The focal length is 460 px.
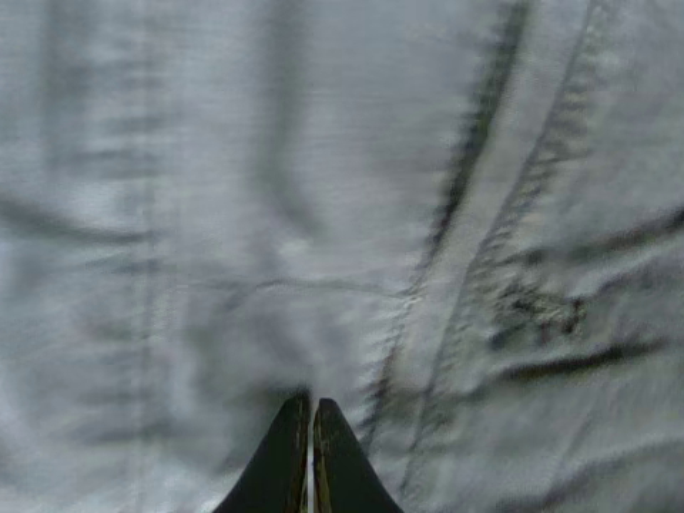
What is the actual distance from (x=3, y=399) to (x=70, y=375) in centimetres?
1.9

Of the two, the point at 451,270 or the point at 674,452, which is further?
the point at 674,452

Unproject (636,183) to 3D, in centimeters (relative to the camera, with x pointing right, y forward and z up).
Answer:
(7.3, 11.8, 1.8)

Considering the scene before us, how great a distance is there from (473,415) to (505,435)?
0.01m

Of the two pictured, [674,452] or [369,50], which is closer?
[369,50]

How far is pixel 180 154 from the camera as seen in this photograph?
10.3 cm

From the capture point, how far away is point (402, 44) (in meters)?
0.10

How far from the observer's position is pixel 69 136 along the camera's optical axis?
3.98 inches

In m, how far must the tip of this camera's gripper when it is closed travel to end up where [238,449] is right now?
0.04

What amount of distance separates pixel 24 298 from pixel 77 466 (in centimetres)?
4.8

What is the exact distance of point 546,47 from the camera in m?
0.11

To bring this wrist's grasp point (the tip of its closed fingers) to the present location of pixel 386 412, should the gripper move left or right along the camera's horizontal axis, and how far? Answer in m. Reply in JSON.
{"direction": "right", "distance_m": 0.019}

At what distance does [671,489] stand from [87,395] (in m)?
0.17

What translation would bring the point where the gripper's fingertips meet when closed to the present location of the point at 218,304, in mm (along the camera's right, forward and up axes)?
(-24, 19, 22)

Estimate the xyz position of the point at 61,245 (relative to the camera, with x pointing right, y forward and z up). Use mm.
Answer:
(-68, 107, 3)

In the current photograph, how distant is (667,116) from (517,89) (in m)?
0.04

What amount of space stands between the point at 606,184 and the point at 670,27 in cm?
3.6

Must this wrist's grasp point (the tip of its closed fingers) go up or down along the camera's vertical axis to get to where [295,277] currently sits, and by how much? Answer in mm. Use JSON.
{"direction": "up", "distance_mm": 29}

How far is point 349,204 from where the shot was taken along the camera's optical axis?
11.1cm

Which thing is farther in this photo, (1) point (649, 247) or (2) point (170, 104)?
(1) point (649, 247)

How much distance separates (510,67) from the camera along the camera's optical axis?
106 mm

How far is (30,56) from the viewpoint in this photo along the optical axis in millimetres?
96

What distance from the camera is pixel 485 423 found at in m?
0.13

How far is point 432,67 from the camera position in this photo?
0.343 feet

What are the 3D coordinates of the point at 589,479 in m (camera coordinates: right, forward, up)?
(0.073, 0.140, -0.066)
